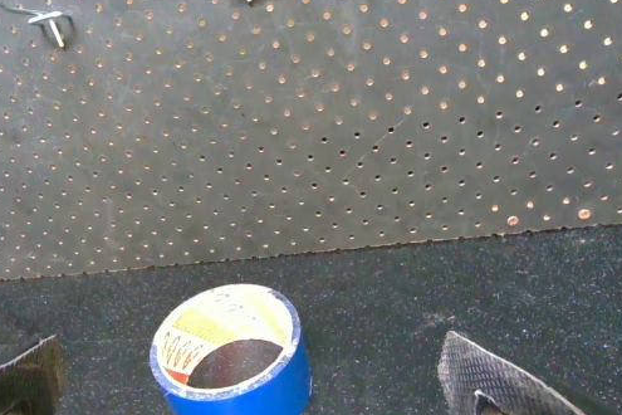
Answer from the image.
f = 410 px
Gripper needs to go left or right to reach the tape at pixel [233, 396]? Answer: left
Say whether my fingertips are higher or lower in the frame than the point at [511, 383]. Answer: higher
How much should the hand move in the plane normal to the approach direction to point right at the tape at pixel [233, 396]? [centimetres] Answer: left by 1.1 cm and down by 11.0 cm
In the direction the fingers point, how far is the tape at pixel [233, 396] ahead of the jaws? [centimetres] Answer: 6.9 cm
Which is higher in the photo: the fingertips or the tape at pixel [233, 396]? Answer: the fingertips
